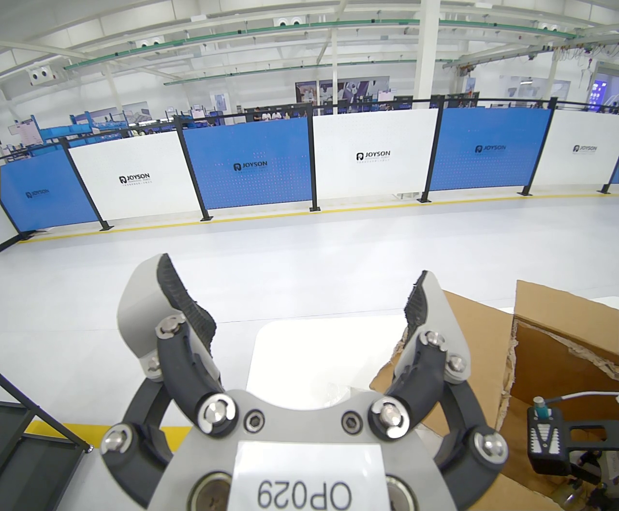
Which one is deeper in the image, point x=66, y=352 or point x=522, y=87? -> point x=522, y=87
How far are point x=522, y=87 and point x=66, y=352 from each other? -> roughly 42.5 ft
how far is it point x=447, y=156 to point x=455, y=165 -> roughly 0.6 ft
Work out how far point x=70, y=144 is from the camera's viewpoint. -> roughly 8.2 ft
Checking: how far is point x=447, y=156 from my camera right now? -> roughly 8.7 ft
